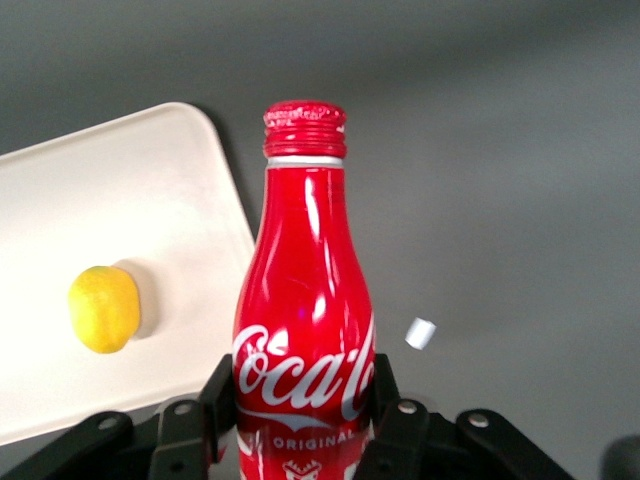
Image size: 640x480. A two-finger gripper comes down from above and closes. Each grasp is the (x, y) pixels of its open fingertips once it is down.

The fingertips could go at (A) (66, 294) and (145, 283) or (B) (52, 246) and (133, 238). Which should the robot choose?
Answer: A

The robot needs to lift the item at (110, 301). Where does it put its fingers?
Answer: [[70, 278], [142, 343]]

